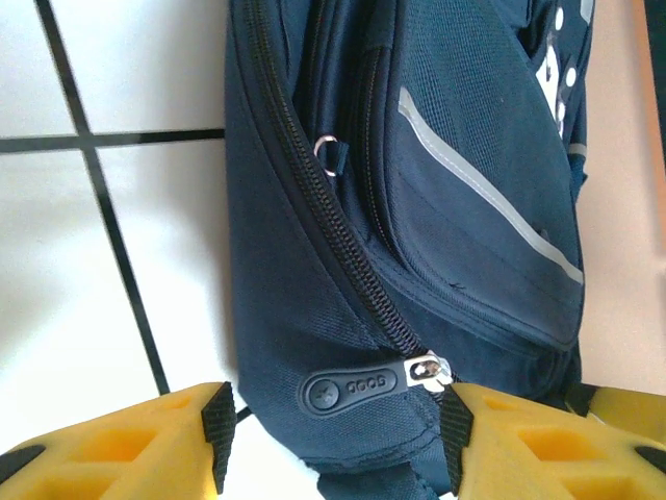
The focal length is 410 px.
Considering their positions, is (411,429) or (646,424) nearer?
(411,429)

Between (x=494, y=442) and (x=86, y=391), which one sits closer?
(x=494, y=442)

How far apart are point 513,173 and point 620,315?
1.436 feet

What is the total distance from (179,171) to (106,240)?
0.109ft

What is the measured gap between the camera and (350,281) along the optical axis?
0.109 m

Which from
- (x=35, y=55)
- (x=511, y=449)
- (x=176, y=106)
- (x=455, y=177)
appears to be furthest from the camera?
(x=455, y=177)

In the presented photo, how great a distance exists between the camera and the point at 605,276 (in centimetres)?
53.4

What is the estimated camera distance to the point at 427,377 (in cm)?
11.6

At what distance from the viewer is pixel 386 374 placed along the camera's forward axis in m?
0.114

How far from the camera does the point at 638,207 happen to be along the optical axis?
0.498 m

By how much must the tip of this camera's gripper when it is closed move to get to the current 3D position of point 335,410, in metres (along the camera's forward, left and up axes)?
(0.023, 0.000, -0.011)

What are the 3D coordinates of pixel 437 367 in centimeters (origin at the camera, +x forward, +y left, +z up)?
(11.6, -3.0, -3.2)

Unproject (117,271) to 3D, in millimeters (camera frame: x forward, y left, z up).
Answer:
(120, 62, -6)

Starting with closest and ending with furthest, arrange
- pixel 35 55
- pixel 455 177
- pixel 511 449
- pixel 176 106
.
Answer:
pixel 511 449
pixel 35 55
pixel 176 106
pixel 455 177

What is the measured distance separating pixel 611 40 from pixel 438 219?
0.486 m

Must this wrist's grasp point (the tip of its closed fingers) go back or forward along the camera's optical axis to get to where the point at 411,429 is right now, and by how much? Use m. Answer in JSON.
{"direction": "forward", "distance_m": 0.032}

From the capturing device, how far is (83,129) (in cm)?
11.6

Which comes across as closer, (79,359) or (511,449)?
(511,449)

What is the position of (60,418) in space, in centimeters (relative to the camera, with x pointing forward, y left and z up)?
(10.6, 7.0, -4.3)

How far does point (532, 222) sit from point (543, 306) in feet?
0.166

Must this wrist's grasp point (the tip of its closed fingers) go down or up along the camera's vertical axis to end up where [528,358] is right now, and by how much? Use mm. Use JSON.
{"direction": "down", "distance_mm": 27}

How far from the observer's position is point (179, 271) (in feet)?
0.439

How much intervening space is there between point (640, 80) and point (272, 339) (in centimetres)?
55.8

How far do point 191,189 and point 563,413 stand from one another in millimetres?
122

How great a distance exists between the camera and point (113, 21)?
0.124 m

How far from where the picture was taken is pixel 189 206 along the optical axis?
13.8 cm

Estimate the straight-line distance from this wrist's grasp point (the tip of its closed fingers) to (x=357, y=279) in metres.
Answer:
0.031
